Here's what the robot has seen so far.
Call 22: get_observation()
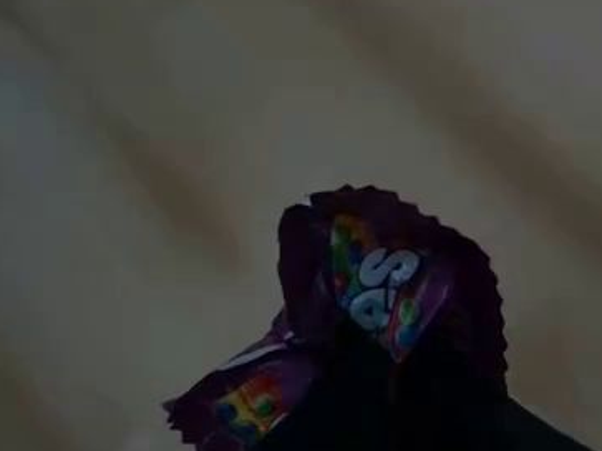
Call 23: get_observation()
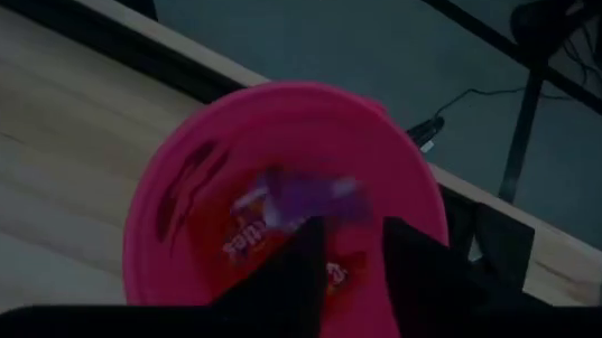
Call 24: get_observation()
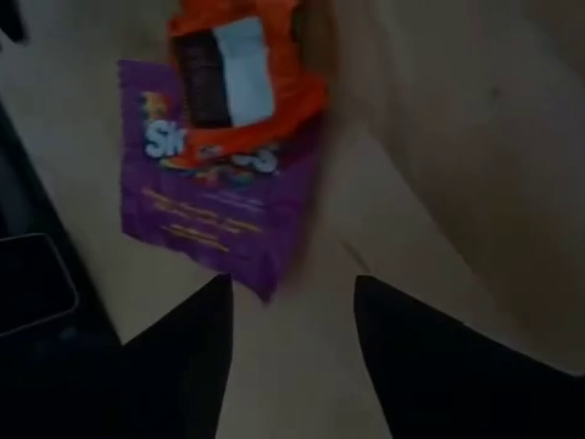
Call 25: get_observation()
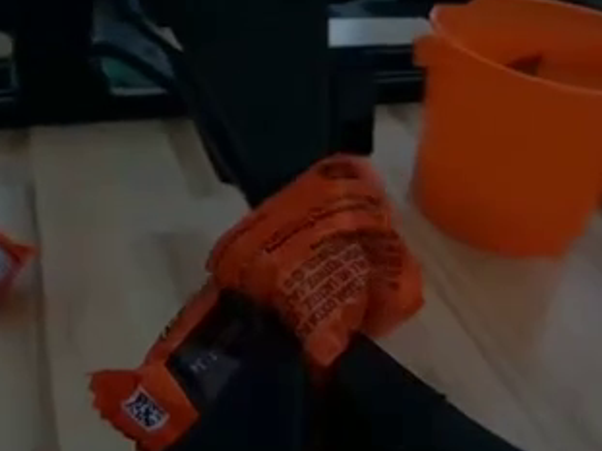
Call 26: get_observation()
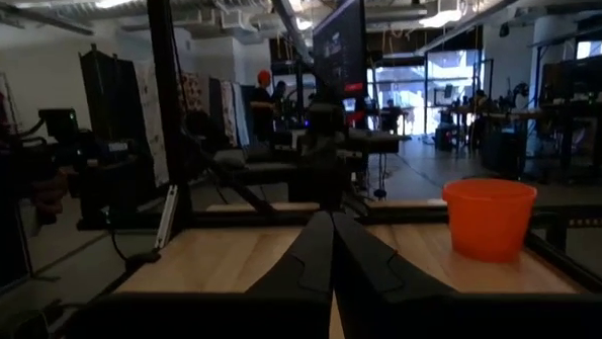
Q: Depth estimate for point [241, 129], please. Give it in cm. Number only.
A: 506
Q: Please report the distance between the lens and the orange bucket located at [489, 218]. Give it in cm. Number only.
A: 53
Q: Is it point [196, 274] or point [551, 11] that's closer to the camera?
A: point [196, 274]
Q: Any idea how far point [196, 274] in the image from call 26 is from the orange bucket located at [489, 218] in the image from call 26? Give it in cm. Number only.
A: 50
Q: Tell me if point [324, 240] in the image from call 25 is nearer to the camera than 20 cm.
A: Yes.
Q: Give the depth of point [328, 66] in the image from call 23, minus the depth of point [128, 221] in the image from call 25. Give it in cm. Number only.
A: 90
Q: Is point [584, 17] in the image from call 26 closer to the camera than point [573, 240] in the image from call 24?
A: No.
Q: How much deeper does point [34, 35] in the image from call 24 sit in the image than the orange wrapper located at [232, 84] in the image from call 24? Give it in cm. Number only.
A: 7
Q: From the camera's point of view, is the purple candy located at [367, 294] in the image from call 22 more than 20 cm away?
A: No.
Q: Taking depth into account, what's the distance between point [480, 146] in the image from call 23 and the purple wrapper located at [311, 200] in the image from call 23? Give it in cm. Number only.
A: 133
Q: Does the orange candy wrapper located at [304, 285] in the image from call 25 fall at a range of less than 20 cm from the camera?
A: Yes.
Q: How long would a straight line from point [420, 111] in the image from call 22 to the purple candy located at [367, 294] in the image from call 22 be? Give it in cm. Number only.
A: 19
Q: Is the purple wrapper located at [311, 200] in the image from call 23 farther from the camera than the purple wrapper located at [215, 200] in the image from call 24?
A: Yes.
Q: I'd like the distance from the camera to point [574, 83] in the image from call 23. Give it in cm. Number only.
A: 155
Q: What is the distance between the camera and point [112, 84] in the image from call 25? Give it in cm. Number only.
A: 44
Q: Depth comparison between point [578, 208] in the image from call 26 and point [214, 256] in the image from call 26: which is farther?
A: point [578, 208] in the image from call 26
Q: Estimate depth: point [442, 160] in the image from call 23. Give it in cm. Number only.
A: 131
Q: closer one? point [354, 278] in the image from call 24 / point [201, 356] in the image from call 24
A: point [201, 356] in the image from call 24
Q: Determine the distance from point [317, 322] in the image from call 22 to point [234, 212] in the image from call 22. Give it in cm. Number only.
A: 18
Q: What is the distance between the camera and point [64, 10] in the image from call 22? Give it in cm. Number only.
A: 32
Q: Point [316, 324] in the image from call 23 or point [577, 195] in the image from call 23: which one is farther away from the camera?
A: point [577, 195] in the image from call 23
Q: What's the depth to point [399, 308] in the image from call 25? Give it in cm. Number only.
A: 11
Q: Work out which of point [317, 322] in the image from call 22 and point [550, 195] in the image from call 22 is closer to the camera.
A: point [317, 322] in the image from call 22
